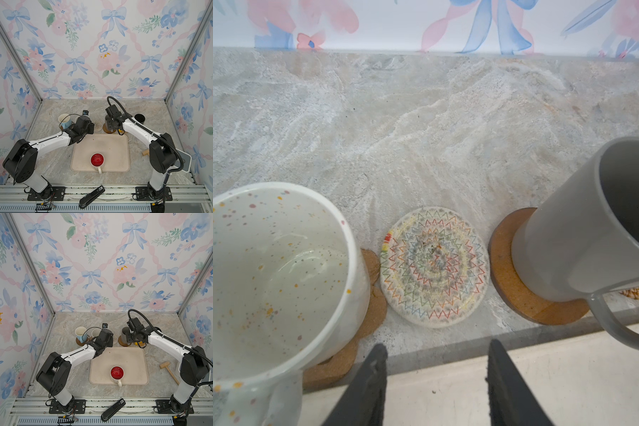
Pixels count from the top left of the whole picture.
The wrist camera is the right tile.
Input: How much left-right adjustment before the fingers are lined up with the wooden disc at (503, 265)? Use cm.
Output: 6.8 centimeters to the right to line up with the wooden disc at (503, 265).
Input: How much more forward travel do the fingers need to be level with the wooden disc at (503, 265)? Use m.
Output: Something like 0.121 meters.
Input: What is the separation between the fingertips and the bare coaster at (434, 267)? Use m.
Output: approx 0.127 meters
